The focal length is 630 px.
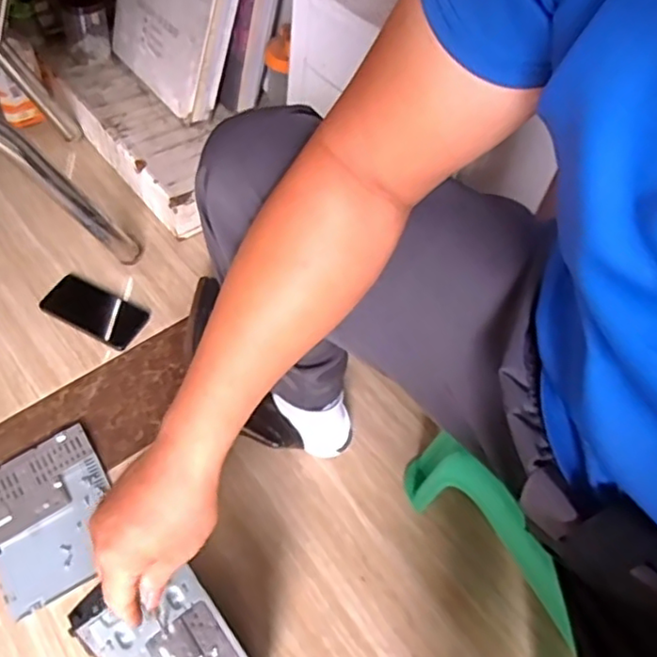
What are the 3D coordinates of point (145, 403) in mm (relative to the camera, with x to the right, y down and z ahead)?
(-262, 106, 878)

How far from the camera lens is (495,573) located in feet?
2.62

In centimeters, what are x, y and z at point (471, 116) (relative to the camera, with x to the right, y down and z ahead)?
(7.4, -11.2, 33.6)

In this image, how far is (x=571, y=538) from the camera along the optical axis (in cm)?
39.0

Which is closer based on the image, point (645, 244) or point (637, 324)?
point (645, 244)

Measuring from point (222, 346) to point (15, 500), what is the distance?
1.746 feet

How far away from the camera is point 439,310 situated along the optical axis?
1.667 ft

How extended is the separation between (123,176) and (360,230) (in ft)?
2.76

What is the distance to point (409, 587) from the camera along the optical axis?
2.570ft

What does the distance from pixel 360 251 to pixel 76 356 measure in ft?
2.11

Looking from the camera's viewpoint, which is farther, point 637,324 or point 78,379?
point 78,379

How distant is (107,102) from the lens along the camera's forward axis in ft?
3.76

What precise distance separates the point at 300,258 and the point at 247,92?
85.4 centimetres

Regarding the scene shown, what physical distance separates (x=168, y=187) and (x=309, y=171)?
67.6cm

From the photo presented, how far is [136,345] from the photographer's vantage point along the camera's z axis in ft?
3.06

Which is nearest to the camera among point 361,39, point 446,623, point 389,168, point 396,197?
point 389,168

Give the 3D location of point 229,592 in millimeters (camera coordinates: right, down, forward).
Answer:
(-119, 308, 746)

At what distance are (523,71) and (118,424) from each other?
0.72 meters

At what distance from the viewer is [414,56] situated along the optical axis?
327 mm

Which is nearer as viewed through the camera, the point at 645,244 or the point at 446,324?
the point at 645,244

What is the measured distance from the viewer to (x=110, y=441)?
839 mm

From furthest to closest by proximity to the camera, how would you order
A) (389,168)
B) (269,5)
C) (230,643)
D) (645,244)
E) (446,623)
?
1. (269,5)
2. (446,623)
3. (230,643)
4. (389,168)
5. (645,244)

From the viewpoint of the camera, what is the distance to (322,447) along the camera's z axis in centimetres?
83.9
